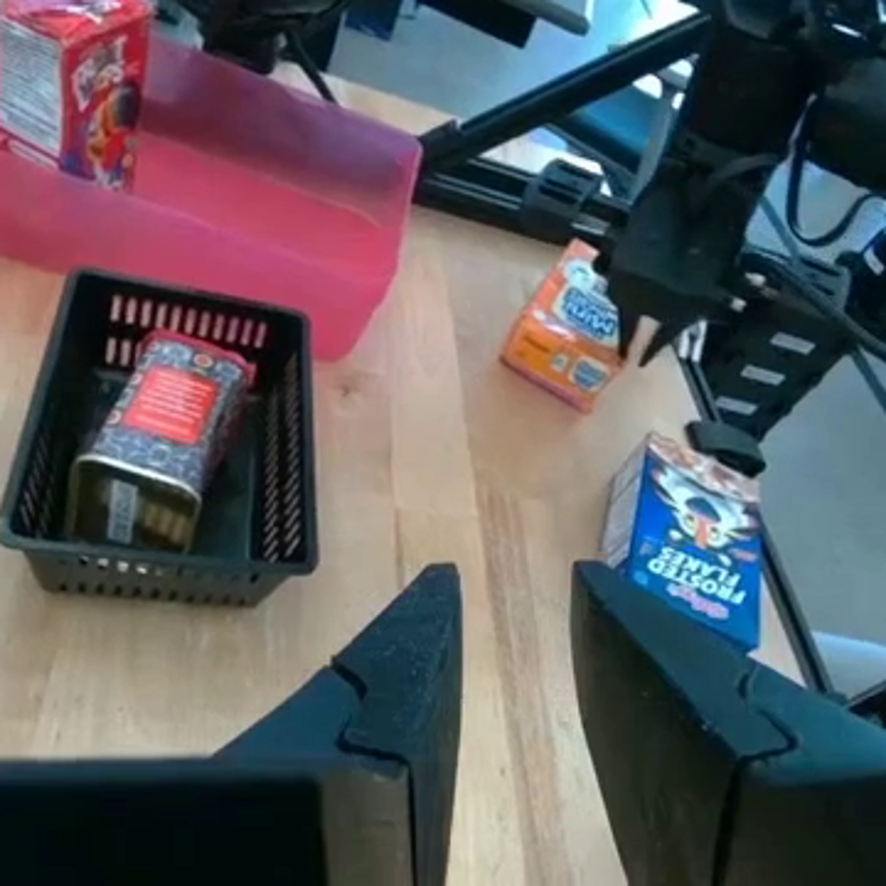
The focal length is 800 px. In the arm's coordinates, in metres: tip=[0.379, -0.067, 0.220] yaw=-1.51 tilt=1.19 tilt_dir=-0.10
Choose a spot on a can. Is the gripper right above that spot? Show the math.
Can: pixel (163, 419)
Where the gripper would land: below the image
Gap right in the image ≈ -0.068 m
Gap up in the image ≈ 0.163 m
Image right, in the arm's axes = (cos(yaw), sin(yaw)) = (cos(-1.51), sin(-1.51)) = (0.061, -0.998)
Image up, in the arm's axes = (-sin(yaw), cos(yaw)) = (0.998, 0.061)
Move = gap right × image right + gap up × image up = -0.068 × (0.061, -0.998) + 0.163 × (0.998, 0.061) = (0.159, 0.078) m
New position = tip + move = (0.379, -0.067) + (0.159, 0.078) = (0.538, 0.011) m
Length of the move = √(0.159² + 0.078²) = 0.177 m
Lined up (within 0.02 m)? 0.177 ≥ 0.02, so no
